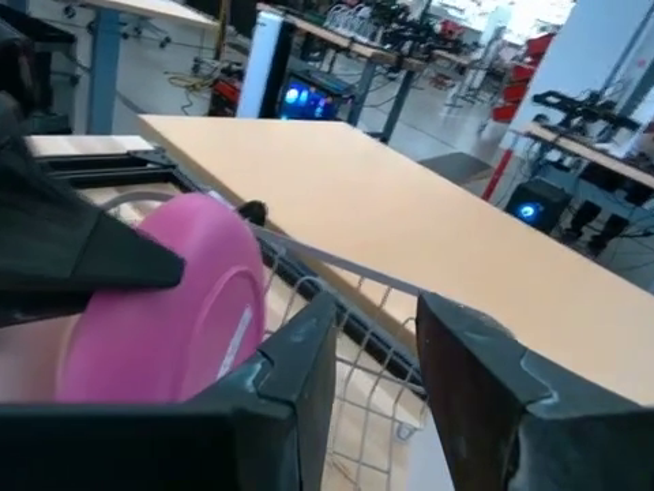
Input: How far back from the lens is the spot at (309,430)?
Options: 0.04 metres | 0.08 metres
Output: 0.08 metres
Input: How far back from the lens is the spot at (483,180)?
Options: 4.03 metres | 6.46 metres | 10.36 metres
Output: 4.03 metres
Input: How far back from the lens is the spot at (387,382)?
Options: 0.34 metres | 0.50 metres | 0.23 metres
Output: 0.50 metres
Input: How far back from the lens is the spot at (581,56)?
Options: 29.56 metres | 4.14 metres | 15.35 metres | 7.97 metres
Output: 4.14 metres
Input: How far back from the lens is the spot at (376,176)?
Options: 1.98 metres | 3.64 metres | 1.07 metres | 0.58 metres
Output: 1.07 metres
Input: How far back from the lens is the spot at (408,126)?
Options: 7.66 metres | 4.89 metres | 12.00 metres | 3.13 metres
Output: 4.89 metres
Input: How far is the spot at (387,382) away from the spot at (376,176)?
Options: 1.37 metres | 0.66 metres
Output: 0.66 metres
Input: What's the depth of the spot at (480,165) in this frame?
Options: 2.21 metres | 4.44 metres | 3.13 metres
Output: 4.44 metres
